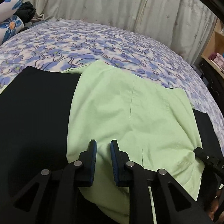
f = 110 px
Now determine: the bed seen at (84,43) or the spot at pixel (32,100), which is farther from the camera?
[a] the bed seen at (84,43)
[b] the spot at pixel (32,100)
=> [a] the bed seen at (84,43)
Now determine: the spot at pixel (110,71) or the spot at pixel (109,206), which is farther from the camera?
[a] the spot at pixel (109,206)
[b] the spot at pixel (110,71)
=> [b] the spot at pixel (110,71)
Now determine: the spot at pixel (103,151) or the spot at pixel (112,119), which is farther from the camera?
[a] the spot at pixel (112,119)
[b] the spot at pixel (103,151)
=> [a] the spot at pixel (112,119)
